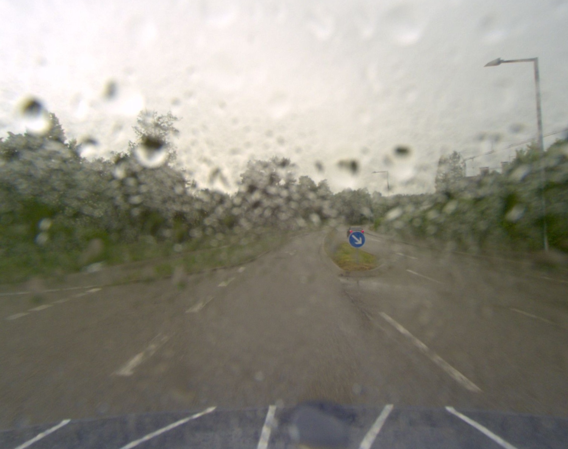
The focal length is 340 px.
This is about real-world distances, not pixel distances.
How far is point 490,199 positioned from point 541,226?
14.6 feet

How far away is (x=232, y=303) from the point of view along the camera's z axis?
776 centimetres

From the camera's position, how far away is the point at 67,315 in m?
6.83

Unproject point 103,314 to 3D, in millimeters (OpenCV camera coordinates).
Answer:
(-3698, 1841, 6891)

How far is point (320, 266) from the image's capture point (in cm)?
1507

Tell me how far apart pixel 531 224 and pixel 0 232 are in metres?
22.5

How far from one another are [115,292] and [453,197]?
29.4m

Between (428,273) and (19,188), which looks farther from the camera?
(19,188)

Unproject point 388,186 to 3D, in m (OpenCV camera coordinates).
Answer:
(13.15, -4.66, 44.14)

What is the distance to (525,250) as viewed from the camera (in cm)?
1631

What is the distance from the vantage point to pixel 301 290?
907 centimetres

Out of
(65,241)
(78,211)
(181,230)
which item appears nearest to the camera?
(65,241)

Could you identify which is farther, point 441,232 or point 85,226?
point 441,232

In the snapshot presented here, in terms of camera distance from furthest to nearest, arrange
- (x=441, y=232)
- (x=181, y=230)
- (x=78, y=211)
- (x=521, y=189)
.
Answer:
(x=181, y=230), (x=441, y=232), (x=78, y=211), (x=521, y=189)

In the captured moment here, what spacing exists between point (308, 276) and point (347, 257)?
5.69m

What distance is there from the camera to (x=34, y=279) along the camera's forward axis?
10857 mm

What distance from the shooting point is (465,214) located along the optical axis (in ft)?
75.8

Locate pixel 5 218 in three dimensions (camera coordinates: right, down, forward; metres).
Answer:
(-15.20, -0.34, 18.35)

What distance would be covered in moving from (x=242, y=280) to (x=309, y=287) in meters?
2.60

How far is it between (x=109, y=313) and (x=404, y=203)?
62.7 m

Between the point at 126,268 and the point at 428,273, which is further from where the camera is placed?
the point at 126,268

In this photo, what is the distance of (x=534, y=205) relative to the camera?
1510cm

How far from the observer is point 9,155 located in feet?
68.0
